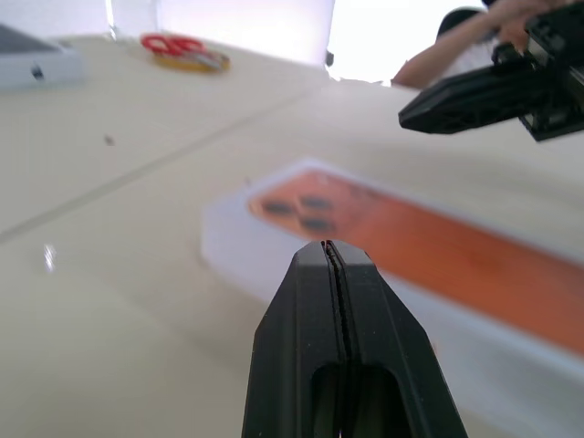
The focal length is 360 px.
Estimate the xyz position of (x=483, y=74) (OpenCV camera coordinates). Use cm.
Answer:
(10.2, -7.8, 19.1)

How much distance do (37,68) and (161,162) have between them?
232 mm

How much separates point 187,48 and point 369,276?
1.905 feet

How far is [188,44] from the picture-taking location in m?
0.57

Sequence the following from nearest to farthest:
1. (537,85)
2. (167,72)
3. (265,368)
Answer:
(265,368) → (537,85) → (167,72)

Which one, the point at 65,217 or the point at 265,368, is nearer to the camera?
the point at 265,368

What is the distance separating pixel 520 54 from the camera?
7.43 inches

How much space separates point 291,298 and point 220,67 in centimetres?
51.5

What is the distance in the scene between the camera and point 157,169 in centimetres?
26.2

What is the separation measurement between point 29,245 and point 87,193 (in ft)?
0.18

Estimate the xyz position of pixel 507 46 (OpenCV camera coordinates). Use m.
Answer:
(0.121, -0.098, 0.199)

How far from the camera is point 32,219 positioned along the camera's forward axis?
19.8 cm

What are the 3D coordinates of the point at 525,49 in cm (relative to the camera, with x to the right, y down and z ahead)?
(12.3, -9.0, 18.8)

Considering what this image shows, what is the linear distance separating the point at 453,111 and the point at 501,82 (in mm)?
26

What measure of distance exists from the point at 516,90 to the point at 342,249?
16.4 cm

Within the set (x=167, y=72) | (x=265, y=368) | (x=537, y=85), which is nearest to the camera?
(x=265, y=368)

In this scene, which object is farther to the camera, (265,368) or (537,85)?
(537,85)

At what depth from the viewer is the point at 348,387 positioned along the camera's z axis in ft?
0.19

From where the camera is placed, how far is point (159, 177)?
252mm

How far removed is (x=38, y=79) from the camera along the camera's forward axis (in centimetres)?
38.0

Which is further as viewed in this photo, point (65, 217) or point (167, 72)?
point (167, 72)

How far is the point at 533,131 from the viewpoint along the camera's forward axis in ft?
0.67

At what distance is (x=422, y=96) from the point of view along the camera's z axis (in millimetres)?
204
